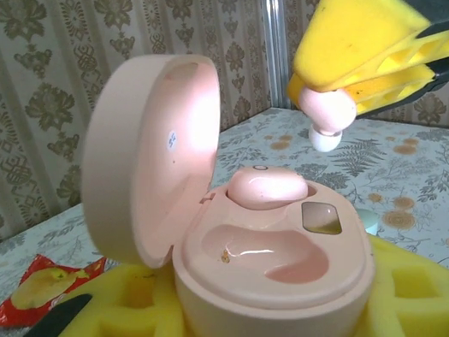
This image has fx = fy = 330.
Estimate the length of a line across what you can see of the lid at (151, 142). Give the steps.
Actual span ≈ 3.5 cm
Opposite edges: (132, 262), (165, 55)
Span in the image = √((165 - 132)² + (262 - 55)²) = 210 px
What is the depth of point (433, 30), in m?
0.10
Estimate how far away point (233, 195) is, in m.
0.08
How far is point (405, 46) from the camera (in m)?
0.10
